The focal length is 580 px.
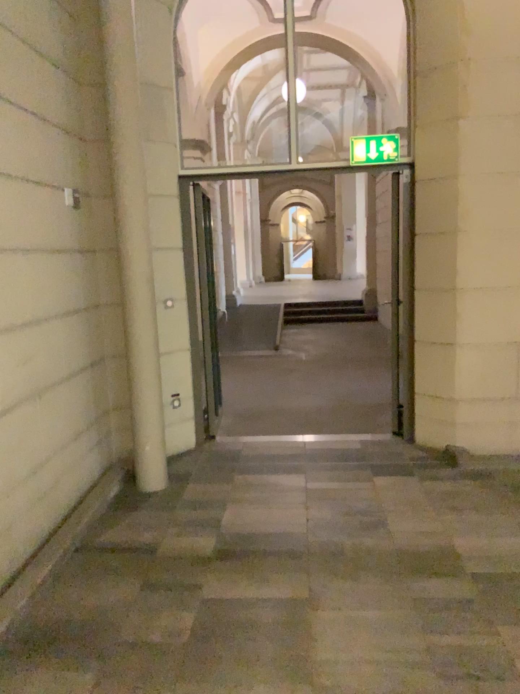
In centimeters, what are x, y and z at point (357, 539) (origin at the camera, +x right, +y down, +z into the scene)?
(53, 107, 311)

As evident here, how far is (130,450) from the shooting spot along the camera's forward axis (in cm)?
444

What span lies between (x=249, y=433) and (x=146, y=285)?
1.80m

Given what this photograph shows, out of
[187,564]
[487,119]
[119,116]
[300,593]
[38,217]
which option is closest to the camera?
[300,593]

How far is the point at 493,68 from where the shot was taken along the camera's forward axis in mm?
3936

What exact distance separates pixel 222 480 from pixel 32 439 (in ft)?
4.51

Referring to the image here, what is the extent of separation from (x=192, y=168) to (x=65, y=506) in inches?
106

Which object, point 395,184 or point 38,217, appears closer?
point 38,217

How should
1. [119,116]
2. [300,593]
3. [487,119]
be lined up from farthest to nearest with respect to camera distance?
[487,119] > [119,116] > [300,593]

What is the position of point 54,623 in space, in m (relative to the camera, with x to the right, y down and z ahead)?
(-0.88, 1.22, 2.49)

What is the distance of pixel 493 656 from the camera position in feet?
7.18

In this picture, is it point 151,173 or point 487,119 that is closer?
point 151,173

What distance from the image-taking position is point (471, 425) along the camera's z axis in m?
4.31

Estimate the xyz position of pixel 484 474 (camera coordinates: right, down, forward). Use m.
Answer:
(1.51, 0.90, 3.87)

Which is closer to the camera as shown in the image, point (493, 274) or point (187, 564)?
point (187, 564)

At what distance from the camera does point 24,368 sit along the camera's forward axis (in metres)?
3.08

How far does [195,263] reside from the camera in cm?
469

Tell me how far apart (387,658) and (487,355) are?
257 cm

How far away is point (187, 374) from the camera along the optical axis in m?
4.59

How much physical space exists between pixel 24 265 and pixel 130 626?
1875 mm

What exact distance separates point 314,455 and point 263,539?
4.28 feet

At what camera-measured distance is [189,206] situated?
4.57 metres

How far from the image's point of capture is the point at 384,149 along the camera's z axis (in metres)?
4.43
